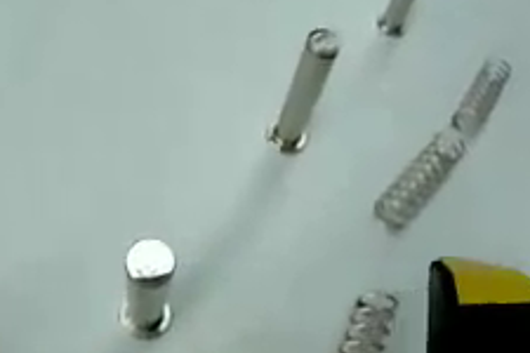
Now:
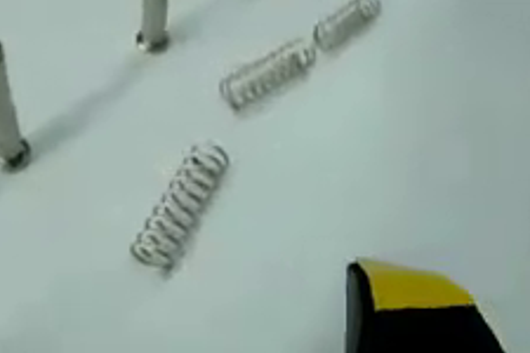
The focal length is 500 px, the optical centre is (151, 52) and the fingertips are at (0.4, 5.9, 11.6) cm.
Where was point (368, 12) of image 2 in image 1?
[500, 79]
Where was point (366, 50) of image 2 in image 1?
[499, 123]
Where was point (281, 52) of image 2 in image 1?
[430, 153]
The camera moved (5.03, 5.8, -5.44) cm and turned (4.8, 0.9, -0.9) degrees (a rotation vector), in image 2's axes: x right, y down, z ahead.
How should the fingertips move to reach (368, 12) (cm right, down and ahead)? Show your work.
Same point in image 1: (500, 79)
Lens distortion: too large to triangulate
Estimated depth: about 26.6 cm
Right of the camera: about 12.4 cm
Down from the camera: about -2.2 cm
From the fingertips = (right, down, depth) - fingertips = (12.4, -2.2, 26.6) - (0.4, 5.9, 11.6) = (12.0, -8.1, 15.0) cm
Between the fingers? no
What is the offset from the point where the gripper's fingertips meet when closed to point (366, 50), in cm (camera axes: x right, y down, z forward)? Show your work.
Same point in image 1: (499, 123)
Lens distortion: too large to triangulate
Estimated depth: about 25.2 cm
Right of the camera: about 11.6 cm
Down from the camera: about -0.1 cm
From the fingertips = (right, down, depth) - fingertips = (11.6, -0.1, 25.2) - (0.4, 5.9, 11.6) = (11.2, -6.0, 13.6) cm
Between the fingers? no
